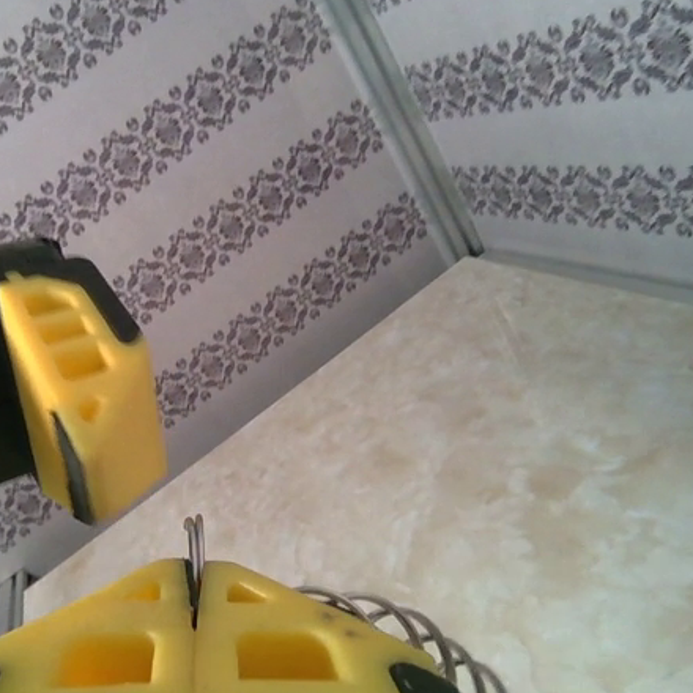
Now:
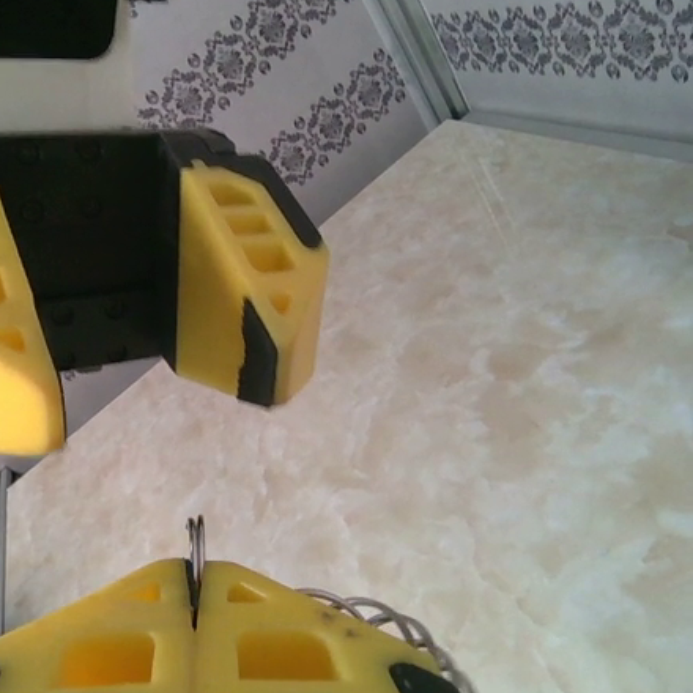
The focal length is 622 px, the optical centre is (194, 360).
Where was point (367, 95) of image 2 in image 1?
[392, 231]
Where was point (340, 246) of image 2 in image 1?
[370, 367]
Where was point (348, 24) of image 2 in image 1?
[377, 170]
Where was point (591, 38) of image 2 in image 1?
[601, 196]
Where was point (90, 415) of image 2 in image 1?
[113, 519]
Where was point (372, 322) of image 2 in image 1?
[406, 439]
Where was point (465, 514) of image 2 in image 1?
[516, 631]
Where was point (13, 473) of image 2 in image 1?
[29, 576]
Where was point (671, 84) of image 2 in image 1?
[676, 238]
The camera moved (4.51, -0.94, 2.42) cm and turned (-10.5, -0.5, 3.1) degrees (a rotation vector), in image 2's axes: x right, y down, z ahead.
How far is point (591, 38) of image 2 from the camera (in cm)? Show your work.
Match in image 1: (601, 196)
Lens distortion: small
Without the rotation = (601, 196) rotated by (10.5, 0.5, -3.1) degrees = (626, 40)
Shift in x = 626 - 591 = 35 px
Pixels from centre = 626 - 194 = 432 px
Depth = (focal length * move right - pixels from centre * move ahead) / shift = (622 * 4.51 - 432 * 2.42) / 35 = (2805.22 - 1045.44) / 35 = 1759.78 / 35 = 50.3 cm
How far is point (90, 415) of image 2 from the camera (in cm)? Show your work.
Match in image 1: (113, 519)
Lens distortion: small
Without the rotation = (113, 519) rotated by (10.5, 0.5, -3.1) degrees = (126, 406)
Shift in x = 126 - 90 = 36 px
Pixels from centre = 126 - 194 = -68 px
Depth = (focal length * move right - pixels from centre * move ahead) / shift = (622 * 4.51 - (-68) * 2.42) / 36 = (2805.22 - (-164.56)) / 36 = 2969.78 / 36 = 82.5 cm
